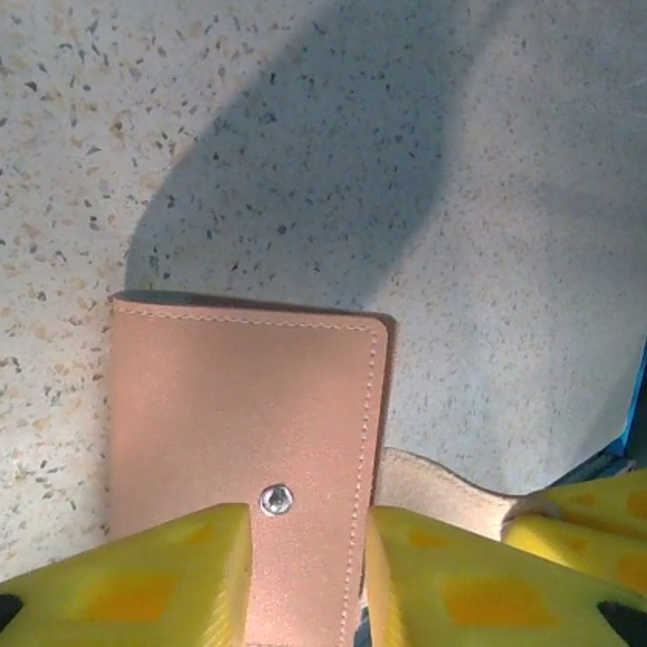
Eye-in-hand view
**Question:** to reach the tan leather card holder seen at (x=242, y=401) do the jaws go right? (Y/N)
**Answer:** N

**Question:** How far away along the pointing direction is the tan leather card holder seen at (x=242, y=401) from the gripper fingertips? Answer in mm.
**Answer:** 63 mm

